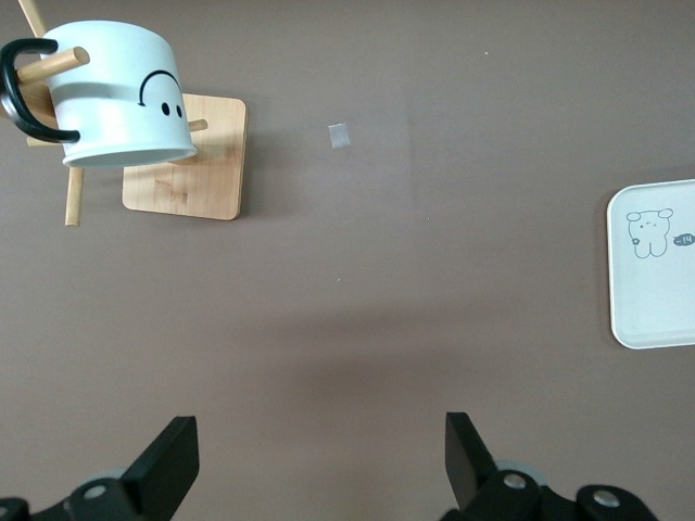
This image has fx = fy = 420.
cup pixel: (114, 96)
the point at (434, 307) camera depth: 57.6 centimeters
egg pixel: egg not found
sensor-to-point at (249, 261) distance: 58.2 centimeters
